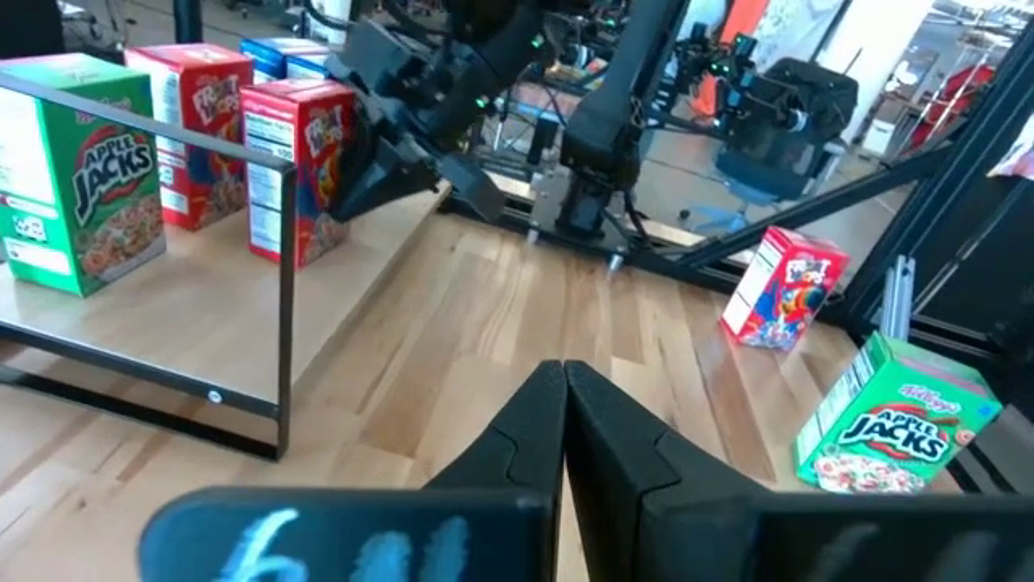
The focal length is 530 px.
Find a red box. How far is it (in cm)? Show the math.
Location: (798, 264)
Endpoints: (754, 345), (812, 238)
Size in pixels = sqrt((812 - 754)**2 + (345 - 238)**2) = 122 px
Physical size ~ 12.4 cm
Depth = focal length * physical size / size in pixels = 530 * 12.4 / 122 = 53.9 cm
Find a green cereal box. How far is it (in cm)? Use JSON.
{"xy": [910, 404], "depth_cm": 35.0}
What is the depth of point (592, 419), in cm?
7.8
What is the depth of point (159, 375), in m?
0.28
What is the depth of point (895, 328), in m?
0.59
